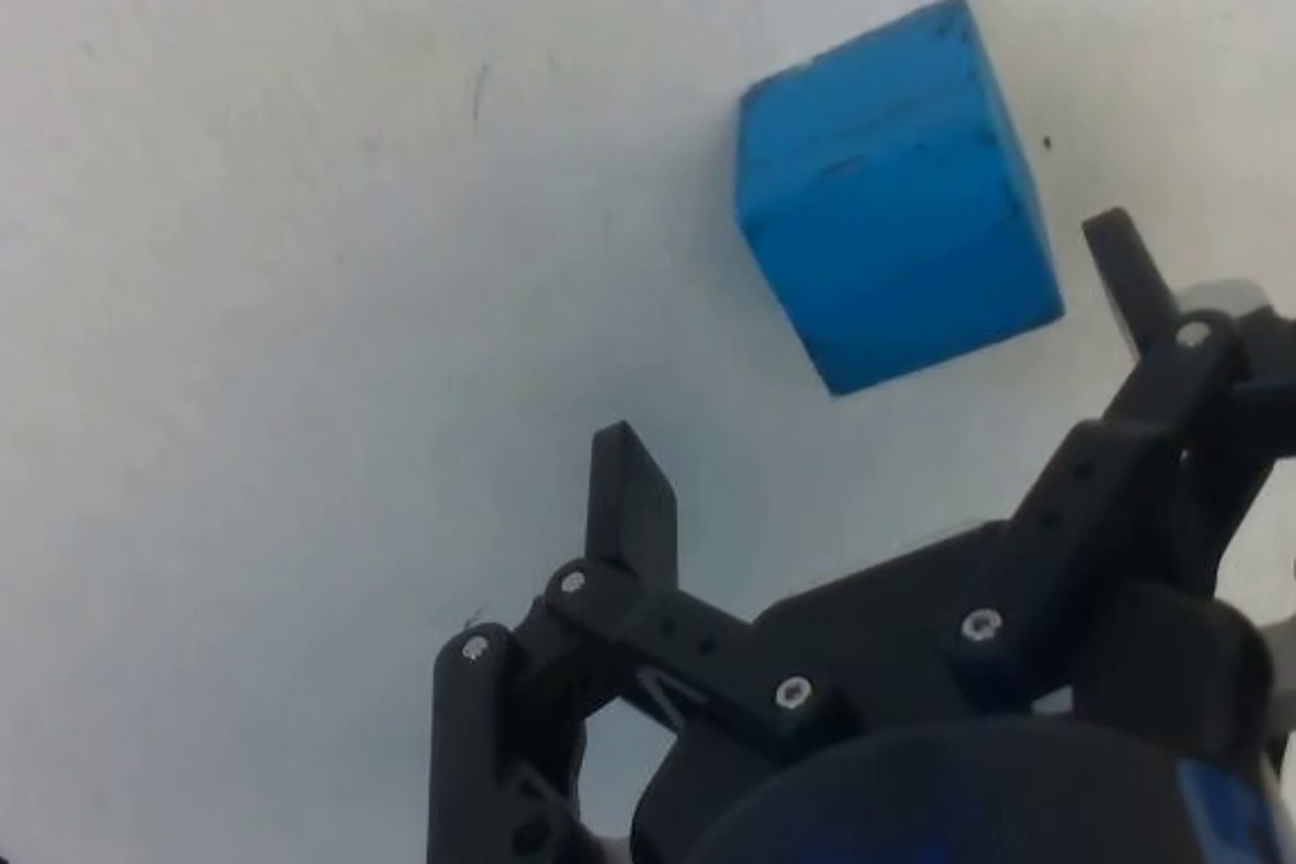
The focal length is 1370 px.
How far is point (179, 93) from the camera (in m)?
0.299
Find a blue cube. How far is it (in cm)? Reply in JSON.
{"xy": [888, 213], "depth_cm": 25.4}
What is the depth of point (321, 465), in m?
0.373
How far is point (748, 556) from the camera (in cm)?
38.9
